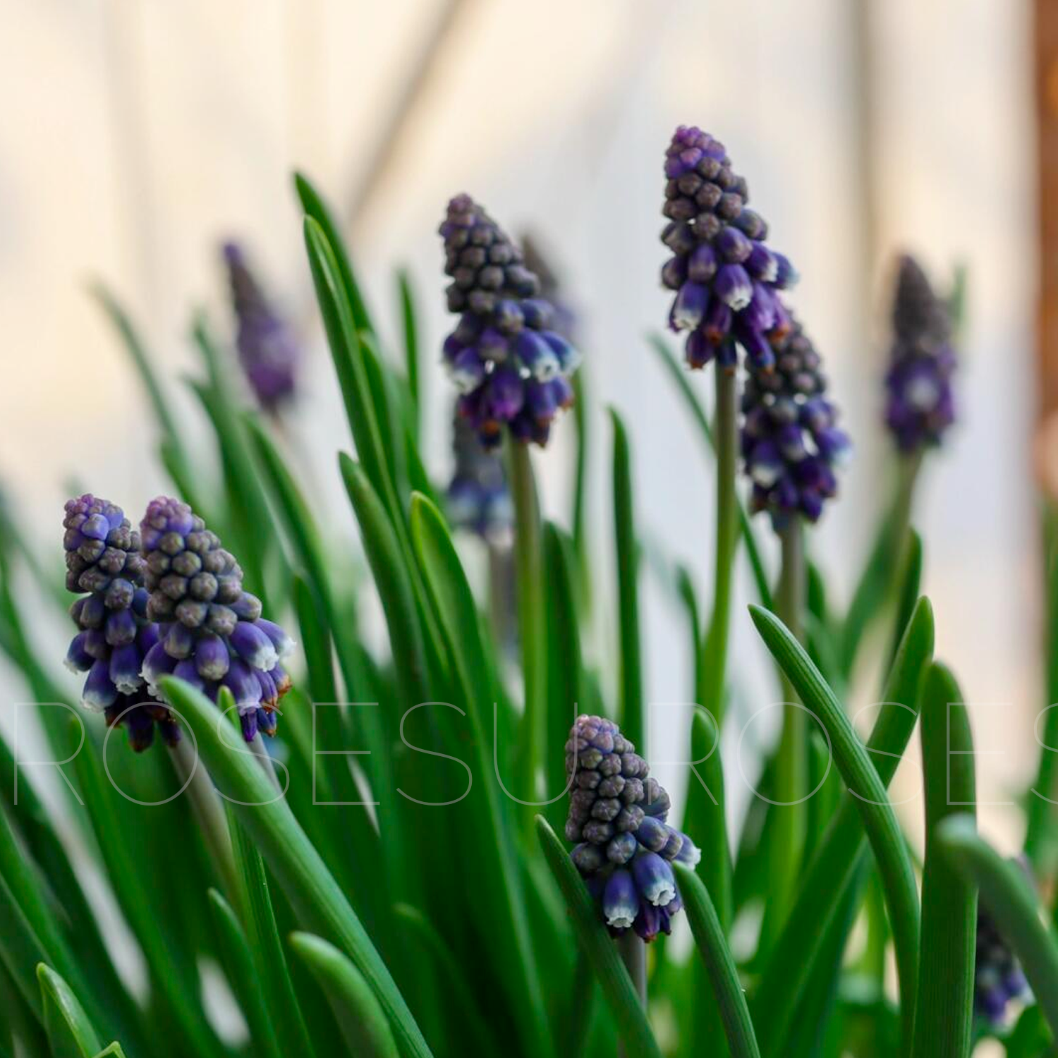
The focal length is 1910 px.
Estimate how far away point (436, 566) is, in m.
0.27
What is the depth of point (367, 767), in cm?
30.7
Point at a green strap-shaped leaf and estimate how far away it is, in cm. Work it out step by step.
Position in the image: (865, 803)
Opposite edges: (757, 606), (909, 1044)
Span in pixels = sqrt((909 - 757)^2 + (1044 - 606)^2) = 464 px
Real span ≈ 5.8 cm
Distance = focal length * real span / span in pixels = 1910 * 5.8 / 464 = 23.9 cm
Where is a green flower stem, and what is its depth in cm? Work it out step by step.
Position in the image: (791, 746)
Opposite edges: (771, 937), (797, 518)
Span in pixels = sqrt((797 - 771)^2 + (937 - 518)^2) = 420 px
Real span ≈ 7.0 cm
Distance = focal length * real span / span in pixels = 1910 * 7.0 / 420 = 31.8 cm
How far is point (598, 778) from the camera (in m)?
0.23
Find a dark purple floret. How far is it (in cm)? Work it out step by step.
Position in the image: (111, 620)
Opposite edges: (86, 493), (137, 751)
Span in pixels = sqrt((137 - 86)^2 + (751 - 493)^2) = 263 px
Real span ≈ 3.3 cm
Distance = focal length * real span / span in pixels = 1910 * 3.3 / 263 = 24.0 cm
